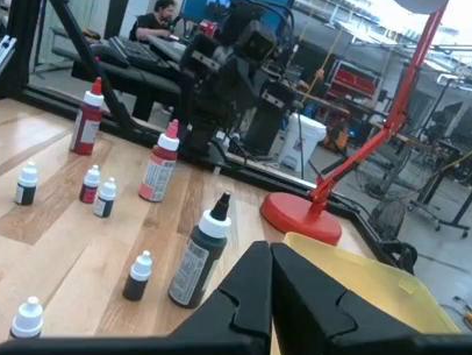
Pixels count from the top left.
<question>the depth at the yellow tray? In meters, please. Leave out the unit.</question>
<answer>0.472</answer>
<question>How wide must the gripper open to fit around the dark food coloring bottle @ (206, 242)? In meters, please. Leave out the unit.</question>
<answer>0.031</answer>
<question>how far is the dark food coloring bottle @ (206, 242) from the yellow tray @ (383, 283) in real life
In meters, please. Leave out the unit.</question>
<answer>0.262</answer>
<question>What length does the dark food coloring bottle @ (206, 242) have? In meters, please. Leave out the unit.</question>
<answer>0.118</answer>
